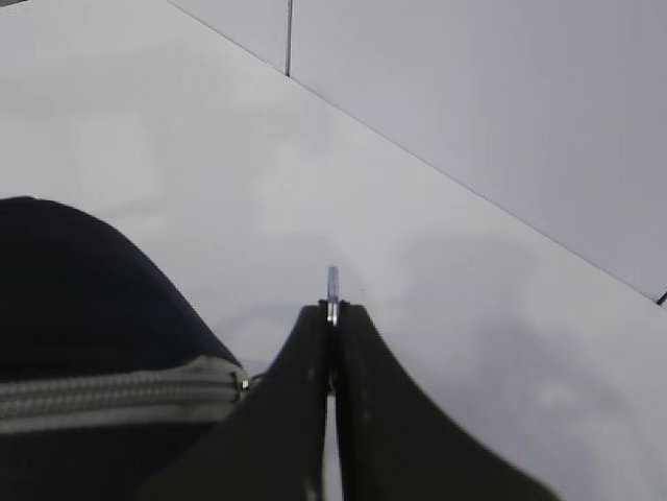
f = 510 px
the spot at pixel (349, 352) distance from viewpoint: 94 millimetres
the spot at pixel (454, 217) distance from viewpoint: 424 millimetres
the spot at pixel (281, 163) distance from viewpoint: 454 millimetres
the spot at pixel (294, 314) distance from viewpoint: 347 millimetres
the spot at pixel (265, 260) distance from viewpoint: 377 millimetres
the spot at pixel (321, 189) distance from viewpoint: 435 millimetres
Euclidean distance the spot at pixel (281, 163) to the spot at pixel (349, 352): 372 millimetres
depth at the spot at pixel (397, 216): 420 millimetres
